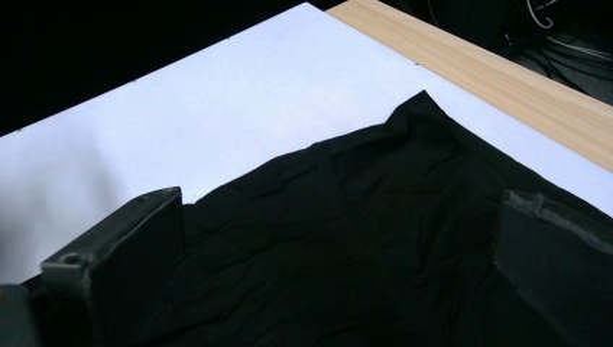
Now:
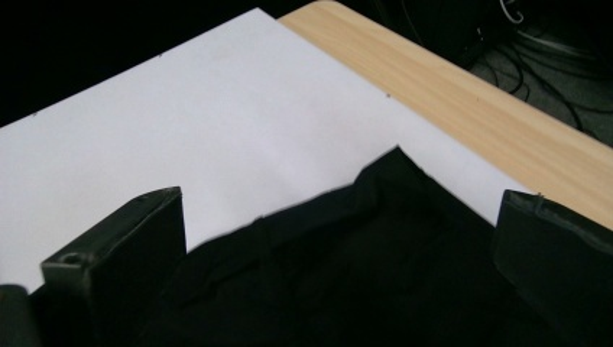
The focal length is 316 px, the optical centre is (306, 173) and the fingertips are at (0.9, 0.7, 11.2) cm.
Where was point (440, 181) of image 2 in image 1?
[458, 121]
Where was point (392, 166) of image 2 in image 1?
[420, 104]
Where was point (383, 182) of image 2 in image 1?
[413, 115]
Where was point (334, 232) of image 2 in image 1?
[373, 150]
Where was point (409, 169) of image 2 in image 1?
[434, 105]
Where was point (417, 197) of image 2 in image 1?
[439, 126]
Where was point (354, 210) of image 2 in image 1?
[390, 133]
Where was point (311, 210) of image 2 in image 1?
[355, 135]
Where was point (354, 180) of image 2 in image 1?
[388, 117]
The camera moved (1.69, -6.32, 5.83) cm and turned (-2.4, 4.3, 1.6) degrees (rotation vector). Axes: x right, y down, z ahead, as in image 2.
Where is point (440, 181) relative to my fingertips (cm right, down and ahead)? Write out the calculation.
Match in image 1: (458, 121)
Lens distortion: small
With the camera's turn undone = (458, 121) rotated by (2.4, -4.3, -1.6) degrees = (429, 105)
Shift in y = 105 - 181 = -76 px
Pixels from centre = 105 - 173 = -68 px
Depth = (focal length * move down - pixels from centre * move ahead) / shift = (316 * (-6.32) - (-68) * 5.83) / (-76) = (-1997.12 - (-396.44)) / (-76) = -1600.68 / (-76) = 21.1 cm
Right of the camera = (x - centre x) * depth / focal length = (440 - 306) * 21.1 / 316 = 8.9 cm
Down from the camera = (y - centre y) * depth / focal length = (181 - 173) * 21.1 / 316 = 0.5 cm
Offset = (right, down, depth) - fingertips = (8.9, 0.5, 21.1) - (0.9, 0.7, 11.2) = (8.0, -0.2, 9.9) cm
Is that point where the fingertips would close? no
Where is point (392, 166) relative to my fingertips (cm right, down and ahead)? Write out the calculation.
Match in image 1: (420, 104)
Lens distortion: small
With the camera's turn undone = (420, 104) rotated by (2.4, -4.3, -1.6) degrees = (393, 89)
Shift in y = 89 - 166 = -77 px
Pixels from centre = 89 - 173 = -84 px
Depth = (focal length * move down - pixels from centre * move ahead) / shift = (316 * (-6.32) - (-84) * 5.83) / (-77) = (-1997.12 - (-489.72)) / (-77) = -1507.4 / (-77) = 19.6 cm
Right of the camera = (x - centre x) * depth / focal length = (392 - 306) * 19.6 / 316 = 5.3 cm
Down from the camera = (y - centre y) * depth / focal length = (166 - 173) * 19.6 / 316 = -0.4 cm
Offset = (right, down, depth) - fingertips = (5.3, -0.4, 19.6) - (0.9, 0.7, 11.2) = (4.4, -1.1, 8.4) cm
Is that point where the fingertips would close? no
